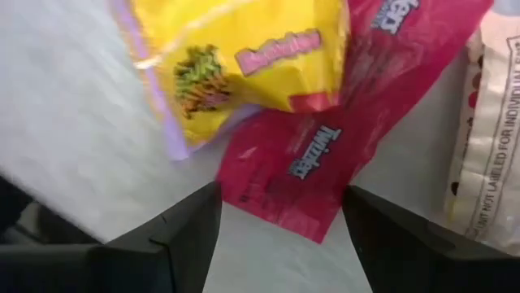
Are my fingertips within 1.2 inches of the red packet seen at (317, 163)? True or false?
true
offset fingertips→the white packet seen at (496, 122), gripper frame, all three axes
2.3 inches to the right, then 1.4 inches up, then 0.8 inches back
